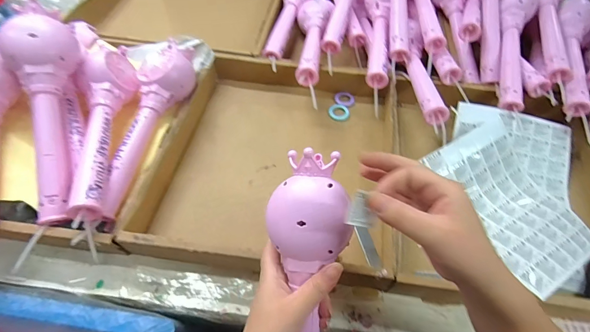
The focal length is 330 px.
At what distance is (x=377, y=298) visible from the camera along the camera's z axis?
0.42m

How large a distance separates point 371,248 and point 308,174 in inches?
7.66

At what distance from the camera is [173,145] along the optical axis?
52.7cm

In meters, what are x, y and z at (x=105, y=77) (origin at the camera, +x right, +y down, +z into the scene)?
(-0.285, -0.135, 0.517)

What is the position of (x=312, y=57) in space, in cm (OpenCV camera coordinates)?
(3.2, -18.8, 56.6)

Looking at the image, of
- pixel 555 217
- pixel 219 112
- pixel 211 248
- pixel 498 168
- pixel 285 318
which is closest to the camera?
pixel 285 318

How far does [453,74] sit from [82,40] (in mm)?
656

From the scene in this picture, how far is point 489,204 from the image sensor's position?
0.49 m

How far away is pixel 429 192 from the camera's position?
0.852ft

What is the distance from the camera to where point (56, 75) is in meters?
0.47

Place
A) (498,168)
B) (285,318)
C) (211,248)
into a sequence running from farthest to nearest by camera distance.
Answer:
(498,168) > (211,248) > (285,318)

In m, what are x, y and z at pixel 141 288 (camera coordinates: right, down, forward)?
(-0.194, 0.156, 0.440)

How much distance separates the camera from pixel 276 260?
33.8 centimetres

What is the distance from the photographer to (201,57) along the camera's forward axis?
2.007 ft

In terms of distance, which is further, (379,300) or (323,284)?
(379,300)

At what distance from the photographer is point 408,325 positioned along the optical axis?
0.41 metres

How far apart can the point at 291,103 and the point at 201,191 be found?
0.23 metres

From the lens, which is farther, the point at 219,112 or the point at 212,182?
the point at 219,112

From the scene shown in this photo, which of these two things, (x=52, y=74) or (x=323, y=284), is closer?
(x=323, y=284)

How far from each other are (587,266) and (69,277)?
2.267 ft

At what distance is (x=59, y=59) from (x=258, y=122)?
0.29m

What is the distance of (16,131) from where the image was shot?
50.3 centimetres

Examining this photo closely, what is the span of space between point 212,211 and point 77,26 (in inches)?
17.25
